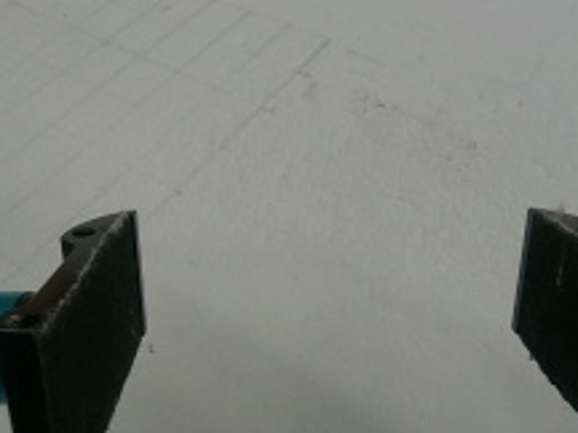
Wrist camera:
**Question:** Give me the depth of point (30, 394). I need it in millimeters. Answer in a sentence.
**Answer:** The camera is separated from point (30, 394) by 65 millimeters.

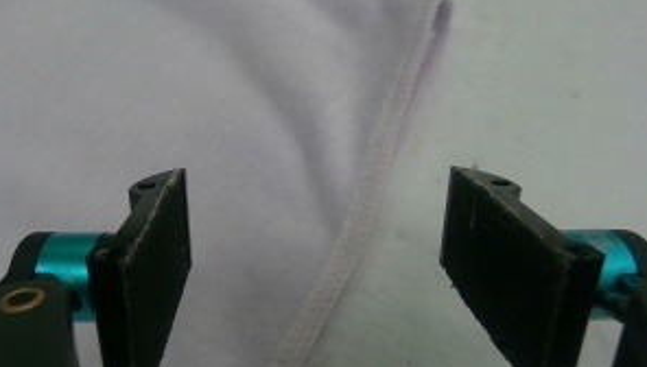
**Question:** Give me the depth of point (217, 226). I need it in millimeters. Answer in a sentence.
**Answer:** The camera is separated from point (217, 226) by 142 millimeters.

